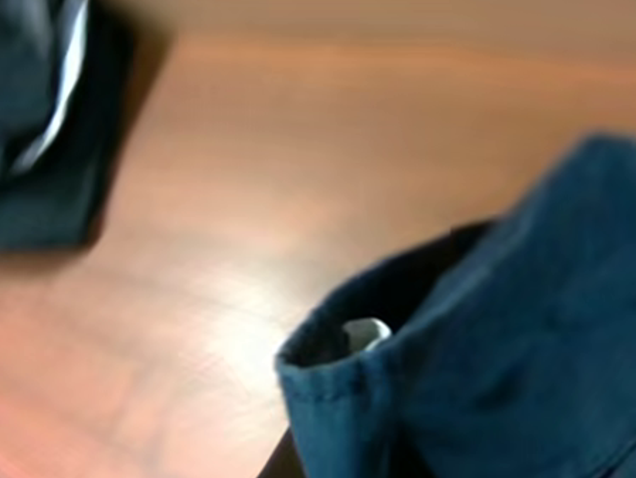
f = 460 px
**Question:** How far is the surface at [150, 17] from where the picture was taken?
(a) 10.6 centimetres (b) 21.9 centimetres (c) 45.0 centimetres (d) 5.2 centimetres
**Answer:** (c)

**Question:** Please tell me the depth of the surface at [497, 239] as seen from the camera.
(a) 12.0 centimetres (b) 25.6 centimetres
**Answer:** (b)

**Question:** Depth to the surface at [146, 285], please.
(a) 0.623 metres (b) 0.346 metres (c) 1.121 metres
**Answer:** (b)

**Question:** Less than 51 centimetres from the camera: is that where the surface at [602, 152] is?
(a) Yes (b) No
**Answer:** (a)

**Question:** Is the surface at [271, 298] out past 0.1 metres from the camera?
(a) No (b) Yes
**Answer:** (b)

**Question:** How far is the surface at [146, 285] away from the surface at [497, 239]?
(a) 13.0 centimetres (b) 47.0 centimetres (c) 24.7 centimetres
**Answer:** (c)

